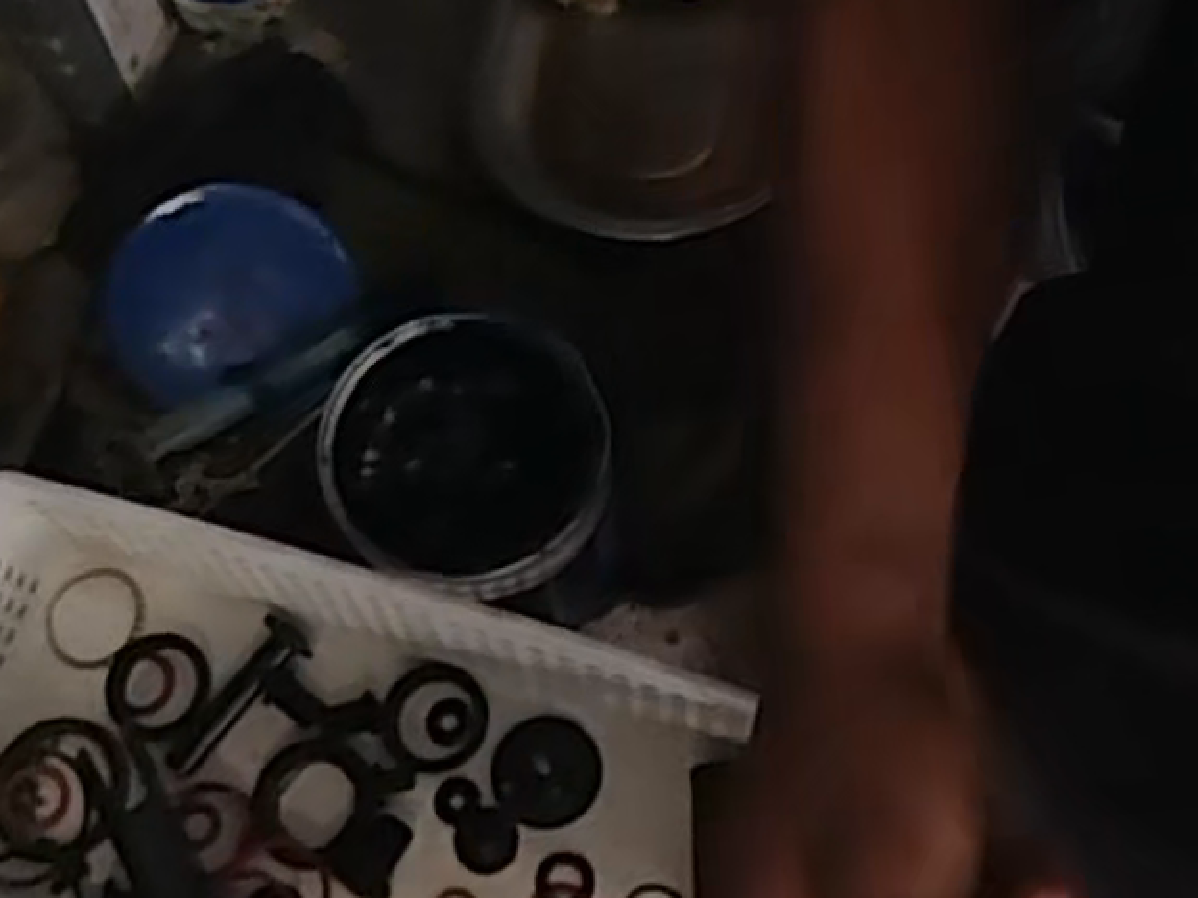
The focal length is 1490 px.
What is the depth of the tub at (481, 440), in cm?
53.7
